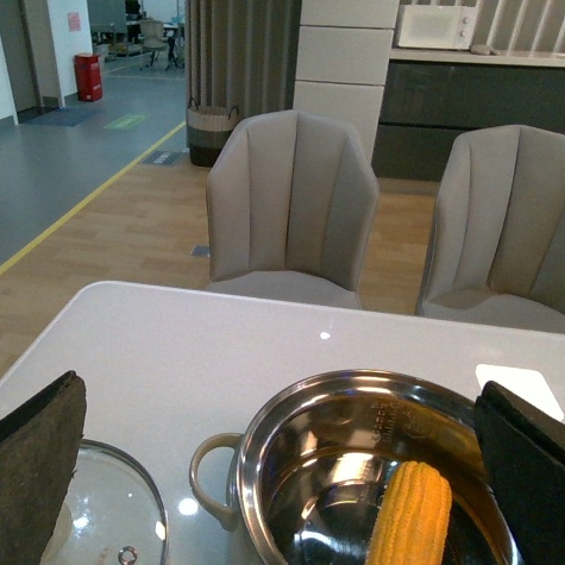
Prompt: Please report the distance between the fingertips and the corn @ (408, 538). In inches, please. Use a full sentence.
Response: The distance separating the corn @ (408, 538) from the fingertips is 9.8 inches.

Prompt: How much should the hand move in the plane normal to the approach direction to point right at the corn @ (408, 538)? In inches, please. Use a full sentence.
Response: The sideways and vertical offset from the gripper's axis to the corn @ (408, 538) is 3.9 inches to the right and 8.1 inches down.

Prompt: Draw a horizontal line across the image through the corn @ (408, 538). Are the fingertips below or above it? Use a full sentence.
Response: The fingertips appear above the corn @ (408, 538) in the image.

